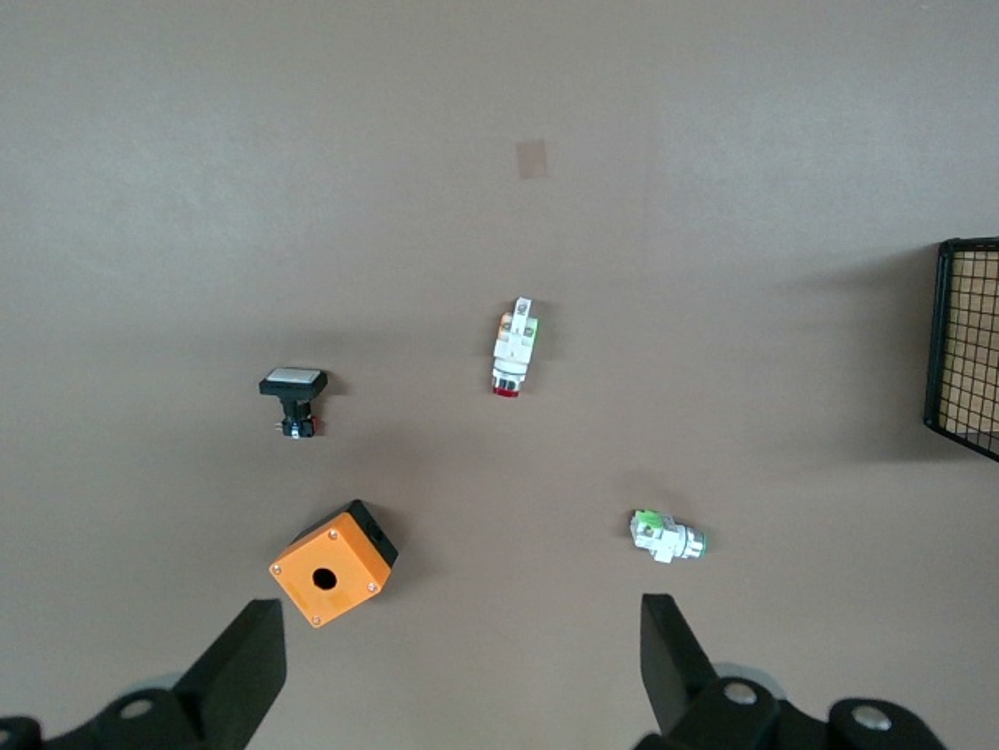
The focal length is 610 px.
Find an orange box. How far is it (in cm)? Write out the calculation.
Pixel: (337, 563)
Edges: (291, 597), (381, 533)
Size in pixels = sqrt((381 - 291)**2 + (597 - 533)**2) = 110 px
Real size ~ 9.5 cm
Depth = focal length * real size / size in pixels = 610 * 9.5 / 110 = 52.7 cm
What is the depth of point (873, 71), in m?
0.46
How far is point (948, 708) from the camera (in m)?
0.58
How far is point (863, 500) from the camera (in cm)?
53.6
